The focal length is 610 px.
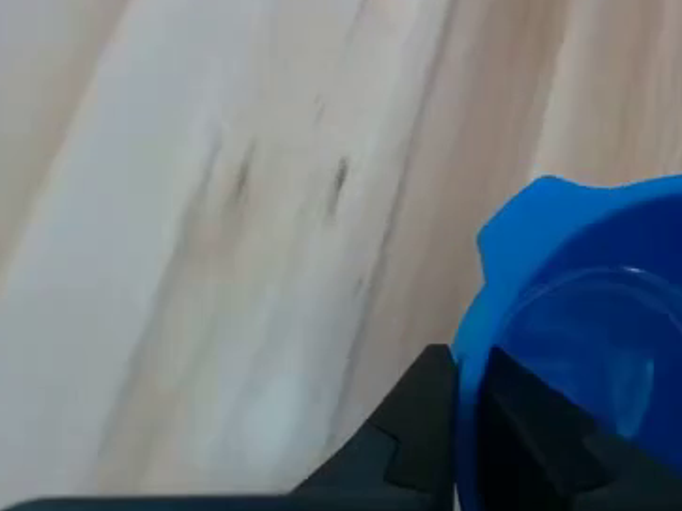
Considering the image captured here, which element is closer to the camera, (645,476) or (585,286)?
(645,476)

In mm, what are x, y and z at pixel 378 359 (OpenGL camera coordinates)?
(10, -26, -152)

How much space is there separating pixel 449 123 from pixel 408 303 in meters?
0.053

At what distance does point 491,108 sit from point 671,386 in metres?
0.088

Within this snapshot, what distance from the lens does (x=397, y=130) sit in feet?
0.562

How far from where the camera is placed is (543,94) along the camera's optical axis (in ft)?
0.553

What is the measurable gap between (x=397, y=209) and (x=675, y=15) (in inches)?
4.02

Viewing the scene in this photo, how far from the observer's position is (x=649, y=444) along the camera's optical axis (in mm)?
128

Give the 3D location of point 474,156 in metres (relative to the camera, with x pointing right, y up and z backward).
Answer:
(0.037, 0.027, -0.165)

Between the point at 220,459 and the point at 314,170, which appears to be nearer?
the point at 220,459

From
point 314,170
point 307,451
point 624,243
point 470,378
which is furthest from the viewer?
point 314,170

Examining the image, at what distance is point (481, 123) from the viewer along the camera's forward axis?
0.168 metres

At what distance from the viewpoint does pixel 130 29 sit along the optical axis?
195 millimetres

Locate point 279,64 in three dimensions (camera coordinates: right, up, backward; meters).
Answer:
(-0.018, 0.056, -0.183)

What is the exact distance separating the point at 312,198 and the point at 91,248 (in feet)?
0.202

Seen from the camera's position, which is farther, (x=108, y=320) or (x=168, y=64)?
(x=168, y=64)

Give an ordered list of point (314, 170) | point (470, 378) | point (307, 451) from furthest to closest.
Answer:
point (314, 170)
point (307, 451)
point (470, 378)

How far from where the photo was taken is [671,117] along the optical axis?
161 millimetres

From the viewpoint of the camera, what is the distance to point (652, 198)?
99 mm

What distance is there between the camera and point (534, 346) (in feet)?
0.427

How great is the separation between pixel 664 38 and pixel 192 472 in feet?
0.574

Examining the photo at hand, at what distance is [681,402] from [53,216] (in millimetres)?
168

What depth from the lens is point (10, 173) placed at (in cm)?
18.4
